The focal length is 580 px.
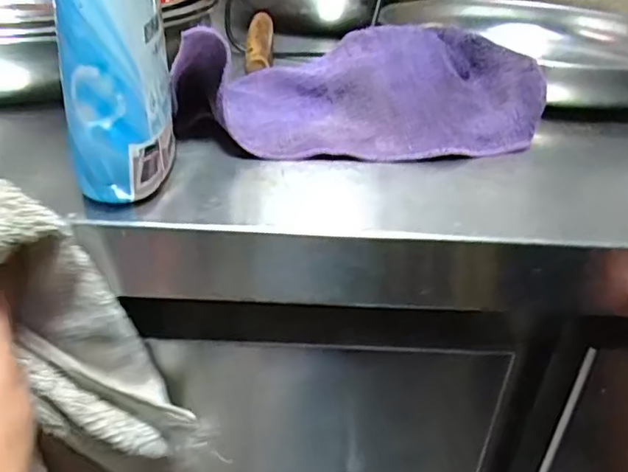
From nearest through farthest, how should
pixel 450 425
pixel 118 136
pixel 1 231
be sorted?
pixel 1 231, pixel 118 136, pixel 450 425

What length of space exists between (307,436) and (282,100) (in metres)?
0.35

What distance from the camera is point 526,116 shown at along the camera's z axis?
355mm

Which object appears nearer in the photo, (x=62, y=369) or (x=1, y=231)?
(x=1, y=231)

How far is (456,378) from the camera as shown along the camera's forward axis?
0.50 metres

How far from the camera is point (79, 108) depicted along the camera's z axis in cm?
23.1

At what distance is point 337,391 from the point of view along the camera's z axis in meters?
0.57

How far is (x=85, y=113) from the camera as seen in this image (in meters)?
0.23

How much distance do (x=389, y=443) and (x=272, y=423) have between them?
0.398 feet

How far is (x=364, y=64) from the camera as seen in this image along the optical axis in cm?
35.3

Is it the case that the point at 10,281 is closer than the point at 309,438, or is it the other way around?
the point at 10,281

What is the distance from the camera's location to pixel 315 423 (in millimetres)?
573

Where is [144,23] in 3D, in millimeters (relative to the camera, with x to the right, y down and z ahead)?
(-69, -87, 239)

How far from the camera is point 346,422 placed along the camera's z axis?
0.56m

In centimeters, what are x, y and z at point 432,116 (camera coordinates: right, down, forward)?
(6.9, -6.9, 33.8)

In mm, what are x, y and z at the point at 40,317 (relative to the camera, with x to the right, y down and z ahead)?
(-123, 37, 262)

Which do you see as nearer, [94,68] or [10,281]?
[94,68]

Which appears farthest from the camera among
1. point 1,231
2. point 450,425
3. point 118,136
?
point 450,425

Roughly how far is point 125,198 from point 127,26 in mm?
73

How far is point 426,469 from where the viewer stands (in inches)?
20.14

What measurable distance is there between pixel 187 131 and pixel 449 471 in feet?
1.19

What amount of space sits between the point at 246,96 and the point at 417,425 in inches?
12.90
